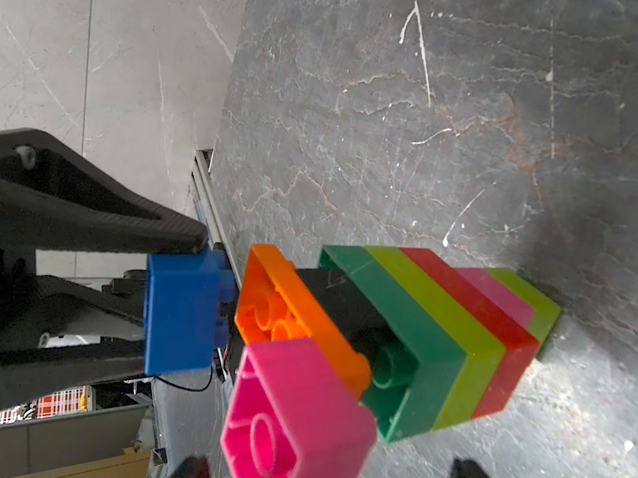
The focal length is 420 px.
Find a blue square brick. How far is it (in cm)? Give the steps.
Position in the image: (182, 315)
Opposite edges: (189, 255), (189, 370)
Apparent span = 370 - 255 = 115 px
Actual span ≈ 3.4 cm
Depth = focal length × actual span / apparent span = 420 × 3.4 / 115 = 12.4 cm
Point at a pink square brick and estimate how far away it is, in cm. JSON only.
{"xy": [294, 447], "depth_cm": 8.2}
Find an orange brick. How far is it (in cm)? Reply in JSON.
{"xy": [294, 309], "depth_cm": 12.3}
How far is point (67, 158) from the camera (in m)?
0.146
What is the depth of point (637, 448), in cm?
15.9
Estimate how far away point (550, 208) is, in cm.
19.1
